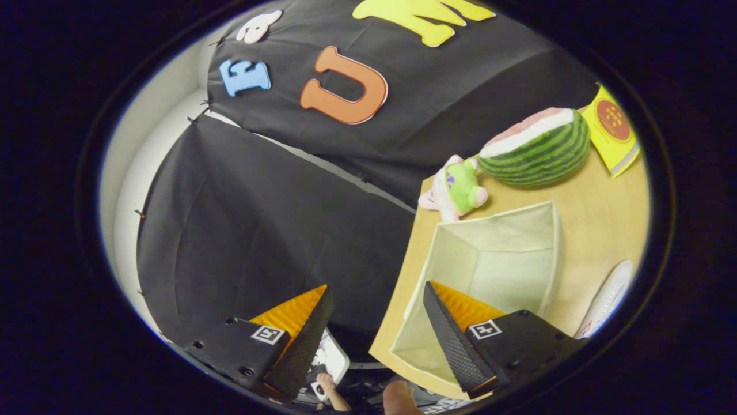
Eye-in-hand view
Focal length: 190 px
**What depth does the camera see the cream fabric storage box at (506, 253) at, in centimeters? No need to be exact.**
28 centimeters.

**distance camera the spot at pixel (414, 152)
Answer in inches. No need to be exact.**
27 inches.

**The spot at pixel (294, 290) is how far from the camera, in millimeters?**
671 millimeters.

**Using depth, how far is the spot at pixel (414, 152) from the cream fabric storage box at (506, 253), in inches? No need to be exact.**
22 inches.

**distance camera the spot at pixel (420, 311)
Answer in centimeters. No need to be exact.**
23 centimeters.

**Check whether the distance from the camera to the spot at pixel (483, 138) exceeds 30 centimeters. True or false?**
True.

